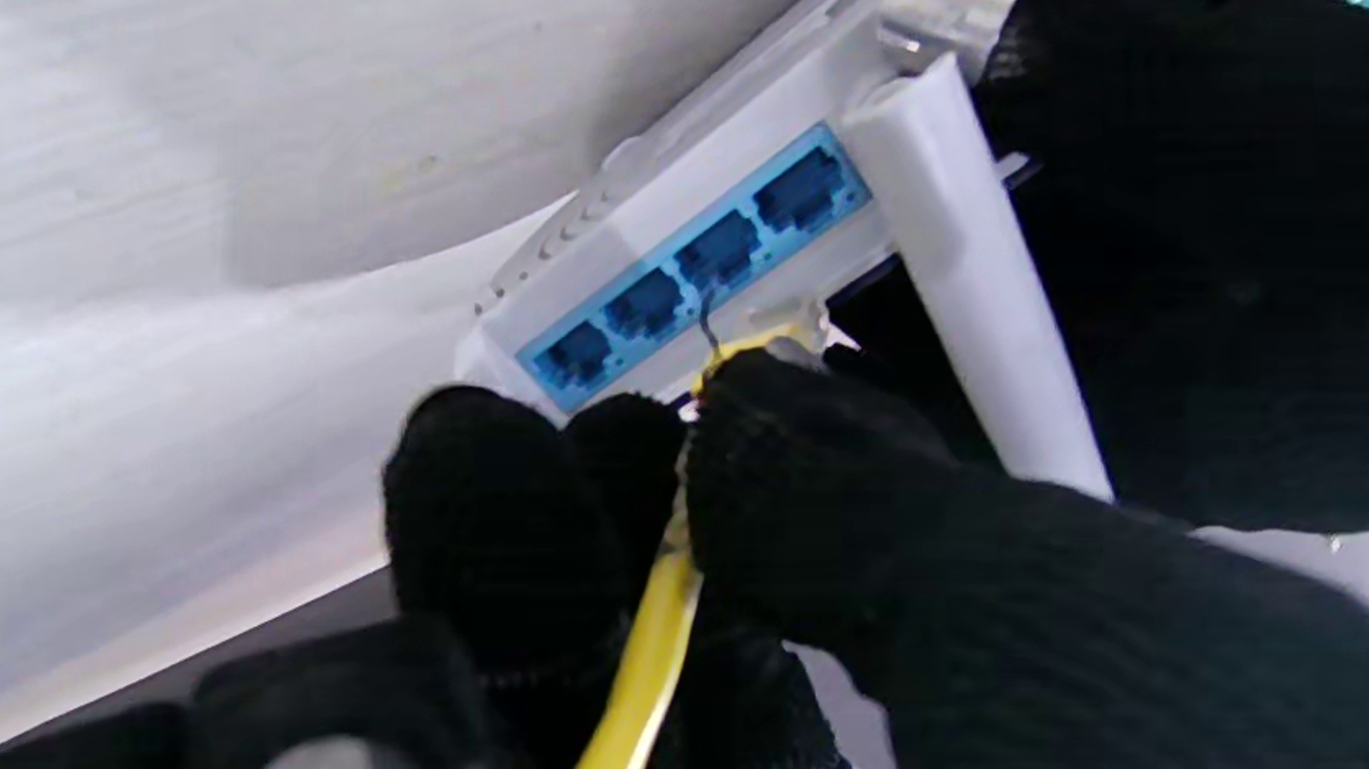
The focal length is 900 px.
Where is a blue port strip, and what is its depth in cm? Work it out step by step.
Pixel: (819, 195)
Endpoints: (669, 238), (719, 307)
Size in pixels = sqrt((719 - 669)^2 + (307 - 238)^2) = 85 px
Real size: about 1.4 cm
Depth = focal length * real size / size in pixels = 900 * 1.4 / 85 = 14.8 cm
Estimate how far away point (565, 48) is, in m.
0.19
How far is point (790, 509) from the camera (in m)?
0.08
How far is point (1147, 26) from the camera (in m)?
0.10
